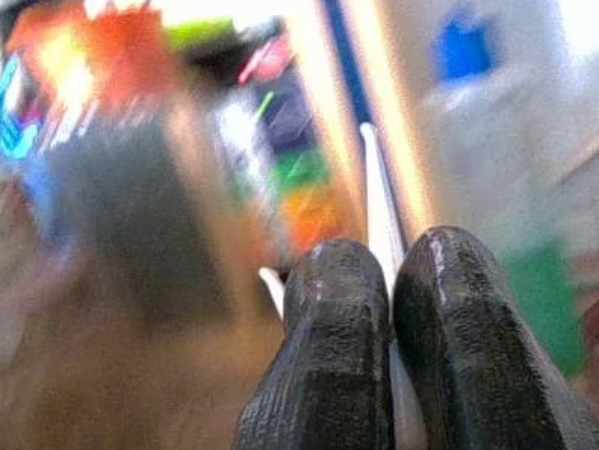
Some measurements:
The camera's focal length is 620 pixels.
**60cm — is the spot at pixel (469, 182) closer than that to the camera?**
yes

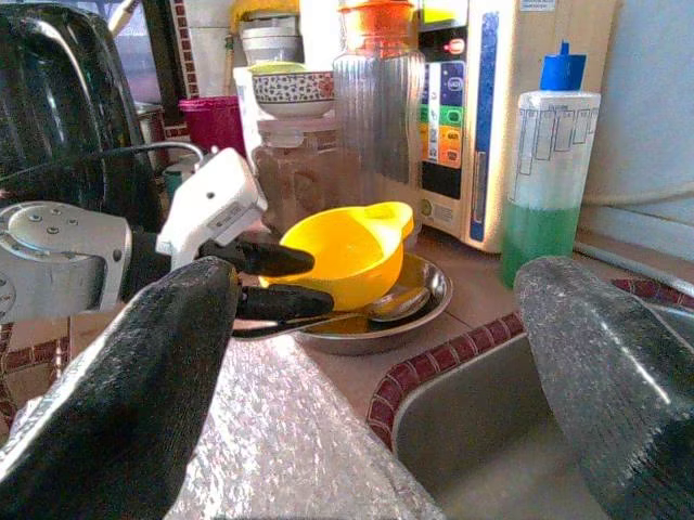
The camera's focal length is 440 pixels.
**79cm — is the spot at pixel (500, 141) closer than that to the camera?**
yes

